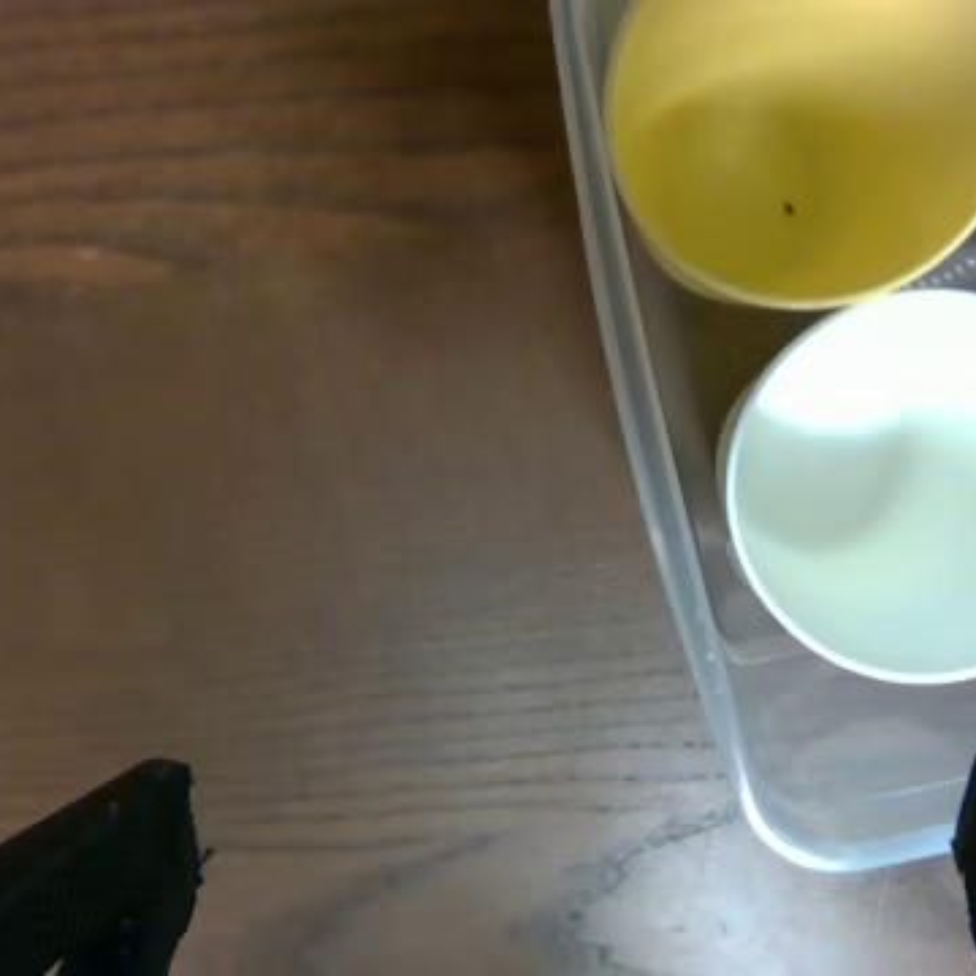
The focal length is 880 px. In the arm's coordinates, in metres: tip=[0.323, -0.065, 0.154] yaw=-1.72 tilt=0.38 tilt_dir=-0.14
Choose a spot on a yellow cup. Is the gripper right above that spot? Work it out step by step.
Yellow cup: at (784, 150)
Going straight down, the gripper lands at: (558, 562)
Offset right in the picture ≈ 0.059 m
Offset up in the picture ≈ 0.113 m
Picture right, in the arm's axes = (cos(yaw), sin(yaw)) = (cos(-1.72), sin(-1.72)) = (-0.149, -0.989)
Picture up, in the arm's axes = (-sin(yaw), cos(yaw)) = (0.989, -0.149)
Move = offset right × picture right + offset up × picture up = 0.059 × (-0.149, -0.989) + 0.113 × (0.989, -0.149) = (0.103, -0.075) m
Target = tip + move = (0.323, -0.065) + (0.103, -0.075) = (0.426, -0.140) m
Length of the move = √(0.103² + (-0.075)²) = 0.127 m
Lined up (within 0.02 m)? 0.127 ≥ 0.02, so no
